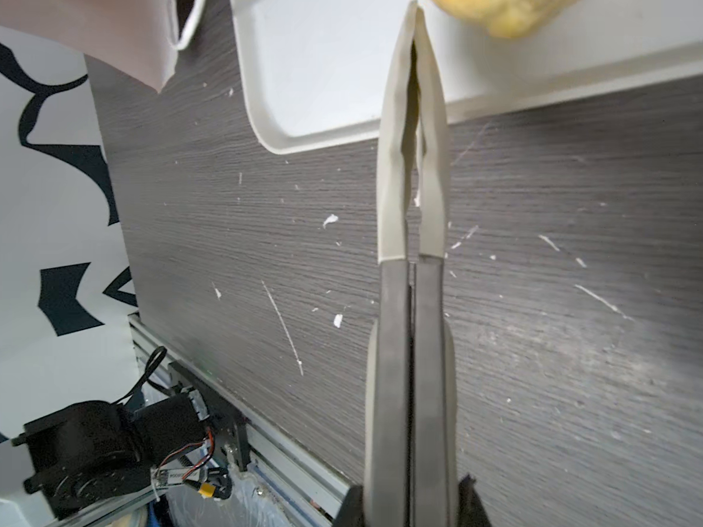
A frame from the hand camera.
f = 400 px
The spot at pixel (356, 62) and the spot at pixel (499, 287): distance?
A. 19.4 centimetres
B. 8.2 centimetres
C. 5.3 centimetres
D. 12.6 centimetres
D. 12.6 centimetres
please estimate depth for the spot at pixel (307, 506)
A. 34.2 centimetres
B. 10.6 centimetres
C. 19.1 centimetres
A. 34.2 centimetres
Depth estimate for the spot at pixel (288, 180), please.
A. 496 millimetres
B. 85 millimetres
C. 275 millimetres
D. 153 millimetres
C. 275 millimetres
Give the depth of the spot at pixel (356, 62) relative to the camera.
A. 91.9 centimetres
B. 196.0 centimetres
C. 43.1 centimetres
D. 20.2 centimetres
D. 20.2 centimetres
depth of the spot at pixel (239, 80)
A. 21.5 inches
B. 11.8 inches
B. 11.8 inches
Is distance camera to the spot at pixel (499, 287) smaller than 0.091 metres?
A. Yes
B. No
B. No
